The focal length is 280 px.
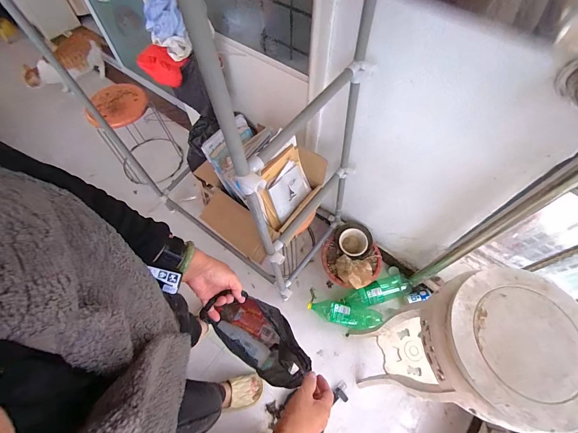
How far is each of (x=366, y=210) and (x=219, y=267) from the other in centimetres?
80.9

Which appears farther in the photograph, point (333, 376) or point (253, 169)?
point (333, 376)

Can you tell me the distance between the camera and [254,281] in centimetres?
131.0

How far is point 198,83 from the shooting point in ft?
3.29

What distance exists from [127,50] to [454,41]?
1746 millimetres

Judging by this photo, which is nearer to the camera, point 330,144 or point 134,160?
point 330,144

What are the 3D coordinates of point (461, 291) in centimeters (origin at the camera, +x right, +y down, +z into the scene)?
(34.0, 14.8, 55.7)

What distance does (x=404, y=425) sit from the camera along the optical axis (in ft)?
3.35

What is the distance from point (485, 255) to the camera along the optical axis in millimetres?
993

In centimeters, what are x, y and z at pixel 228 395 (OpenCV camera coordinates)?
(-22.7, 66.9, 105.7)

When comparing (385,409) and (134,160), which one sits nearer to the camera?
(385,409)

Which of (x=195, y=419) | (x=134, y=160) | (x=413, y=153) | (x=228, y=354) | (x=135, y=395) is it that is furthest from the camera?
(x=134, y=160)

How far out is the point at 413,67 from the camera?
710 mm

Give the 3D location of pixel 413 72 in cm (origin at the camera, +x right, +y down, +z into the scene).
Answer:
(31.6, -36.7, 71.9)

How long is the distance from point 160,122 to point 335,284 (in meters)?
1.42

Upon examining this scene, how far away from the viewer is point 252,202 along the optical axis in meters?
0.59

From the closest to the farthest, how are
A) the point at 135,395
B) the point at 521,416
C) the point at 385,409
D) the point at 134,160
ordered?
the point at 135,395 < the point at 521,416 < the point at 385,409 < the point at 134,160

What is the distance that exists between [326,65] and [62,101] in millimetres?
1736

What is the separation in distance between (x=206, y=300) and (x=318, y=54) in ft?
2.42

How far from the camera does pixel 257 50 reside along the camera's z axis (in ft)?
3.06

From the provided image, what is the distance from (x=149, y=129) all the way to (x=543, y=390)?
6.396ft

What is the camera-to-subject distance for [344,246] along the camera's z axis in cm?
122.7

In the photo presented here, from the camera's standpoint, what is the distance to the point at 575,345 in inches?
19.97
